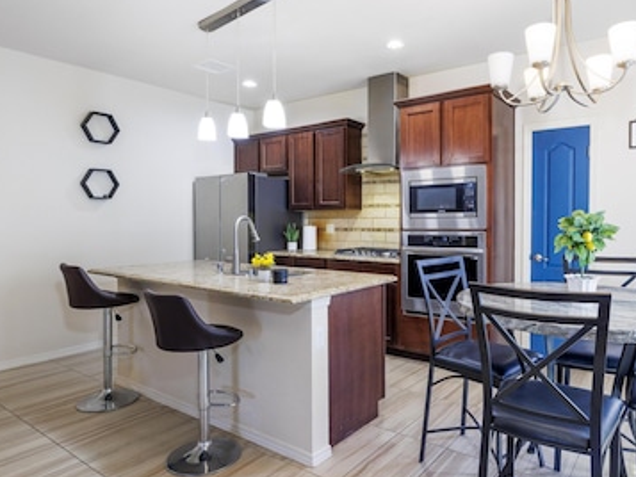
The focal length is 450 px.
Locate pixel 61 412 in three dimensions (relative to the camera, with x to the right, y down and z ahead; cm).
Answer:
(-171, 118, 327)

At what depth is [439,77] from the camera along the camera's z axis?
4.40 meters

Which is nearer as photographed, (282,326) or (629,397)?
(629,397)

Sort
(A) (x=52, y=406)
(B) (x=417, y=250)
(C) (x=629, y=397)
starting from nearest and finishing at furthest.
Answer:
(C) (x=629, y=397), (A) (x=52, y=406), (B) (x=417, y=250)

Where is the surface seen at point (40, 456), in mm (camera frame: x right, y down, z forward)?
(-1507, 1203, 2681)

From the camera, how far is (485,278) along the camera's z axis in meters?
3.68

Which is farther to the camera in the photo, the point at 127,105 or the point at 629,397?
the point at 127,105

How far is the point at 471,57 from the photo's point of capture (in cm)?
399

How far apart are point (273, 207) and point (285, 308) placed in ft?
9.71

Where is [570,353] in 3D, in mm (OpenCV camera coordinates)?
(1309, 589, 2189)

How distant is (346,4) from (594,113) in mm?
2203

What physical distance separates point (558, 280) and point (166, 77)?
14.3 ft

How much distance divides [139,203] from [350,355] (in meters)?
3.42

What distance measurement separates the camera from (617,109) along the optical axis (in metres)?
3.37

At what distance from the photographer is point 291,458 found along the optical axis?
2.48 metres

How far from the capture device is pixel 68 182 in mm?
4551

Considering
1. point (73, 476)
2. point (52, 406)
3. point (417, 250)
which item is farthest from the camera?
point (417, 250)

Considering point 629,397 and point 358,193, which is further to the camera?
point 358,193

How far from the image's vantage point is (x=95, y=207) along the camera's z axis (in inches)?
187

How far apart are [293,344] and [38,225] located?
3.16 metres

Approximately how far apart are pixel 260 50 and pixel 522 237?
2.88 m

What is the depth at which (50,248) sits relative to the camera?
4463 millimetres

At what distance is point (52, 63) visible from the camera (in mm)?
4419
